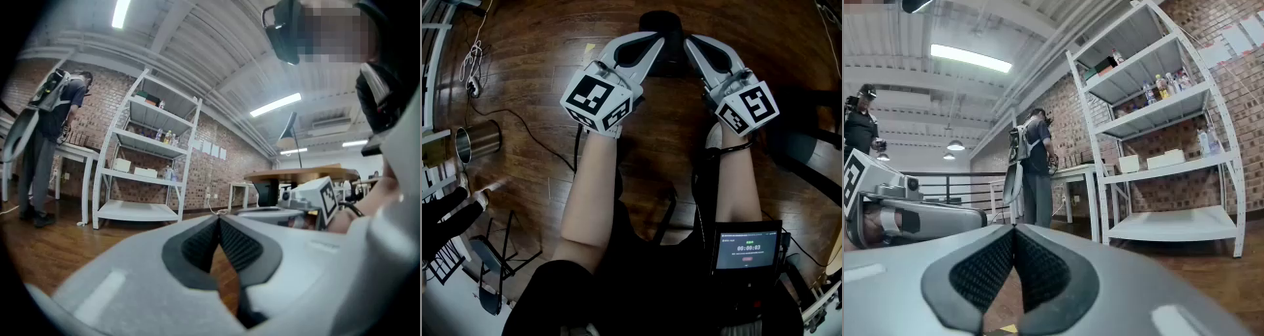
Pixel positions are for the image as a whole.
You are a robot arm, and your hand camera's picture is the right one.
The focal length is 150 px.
### From this vantage point, how far off is pixel (1042, 165)? Report lengths in metres.
1.41 m

### please estimate depth for pixel (949, 32)
Report lengths in metres.
1.15 m

### Identify the one closer to the camera: pixel (923, 64) or pixel (960, 104).
pixel (923, 64)

### At what distance from the camera does pixel (1056, 224) appear? Report lengths in metres.
2.01 m

### i need the depth for pixel (987, 50)
Report lengths in metres.
1.68 m

